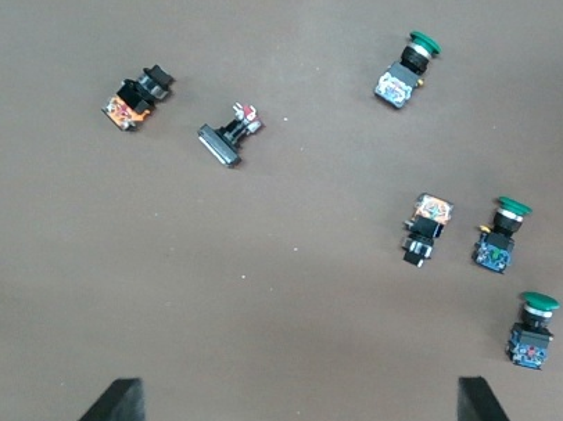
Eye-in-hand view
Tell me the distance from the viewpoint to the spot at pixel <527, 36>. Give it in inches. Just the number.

21.8

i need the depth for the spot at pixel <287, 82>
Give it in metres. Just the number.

0.591

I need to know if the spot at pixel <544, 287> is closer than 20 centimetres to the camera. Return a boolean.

false

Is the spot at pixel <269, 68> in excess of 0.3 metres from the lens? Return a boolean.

true

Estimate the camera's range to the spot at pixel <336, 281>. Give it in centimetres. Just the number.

60.3

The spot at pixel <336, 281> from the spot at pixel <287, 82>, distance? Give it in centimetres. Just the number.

22.9

